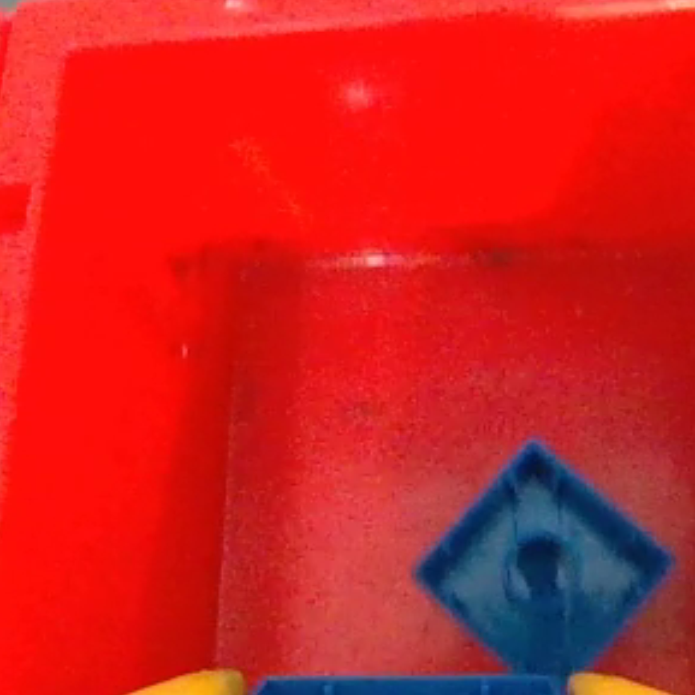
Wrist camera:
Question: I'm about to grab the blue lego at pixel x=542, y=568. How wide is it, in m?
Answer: 0.030 meters

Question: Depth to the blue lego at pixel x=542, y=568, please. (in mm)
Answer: 153 millimeters

